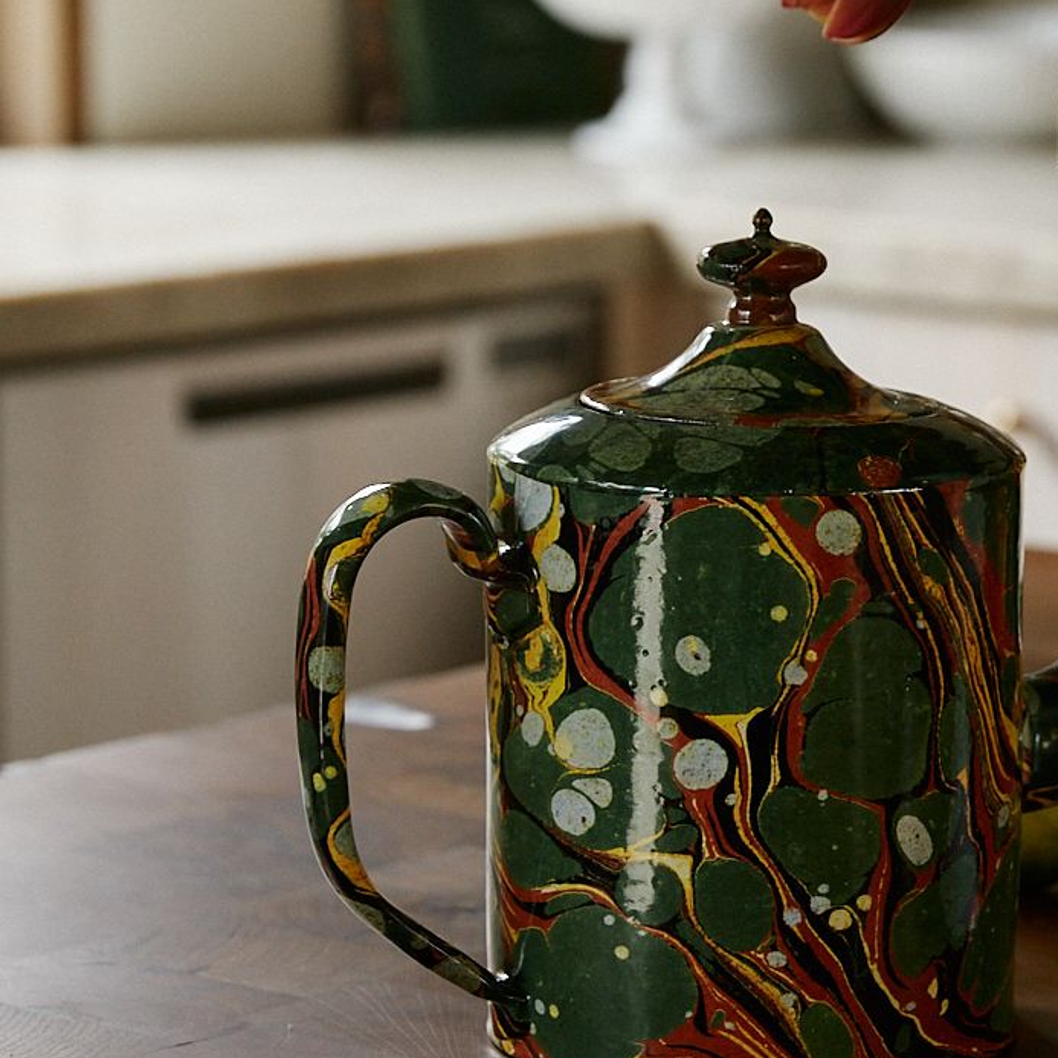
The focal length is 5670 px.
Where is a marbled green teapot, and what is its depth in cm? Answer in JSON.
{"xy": [758, 706], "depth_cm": 141.2}
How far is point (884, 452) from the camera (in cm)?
143.5
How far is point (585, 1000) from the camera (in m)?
1.44
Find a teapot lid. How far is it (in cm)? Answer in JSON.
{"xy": [758, 408], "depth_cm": 144.2}
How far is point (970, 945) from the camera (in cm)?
145.2
